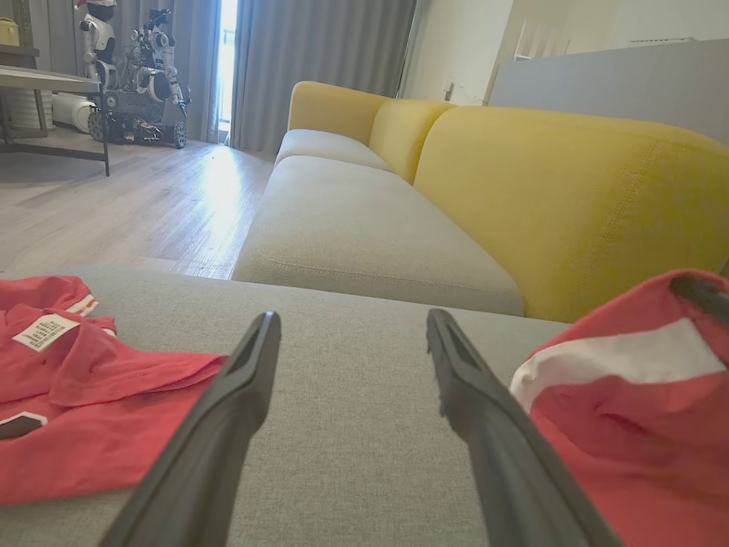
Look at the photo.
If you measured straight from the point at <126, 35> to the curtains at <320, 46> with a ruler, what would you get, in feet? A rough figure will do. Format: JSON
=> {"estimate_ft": 5}
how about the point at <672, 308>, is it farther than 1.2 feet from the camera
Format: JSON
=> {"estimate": false}
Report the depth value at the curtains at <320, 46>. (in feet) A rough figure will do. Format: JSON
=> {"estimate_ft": 11}
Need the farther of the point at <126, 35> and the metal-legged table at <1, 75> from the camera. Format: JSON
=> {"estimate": "point at <126, 35>"}
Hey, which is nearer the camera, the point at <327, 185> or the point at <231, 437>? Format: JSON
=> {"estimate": "point at <231, 437>"}
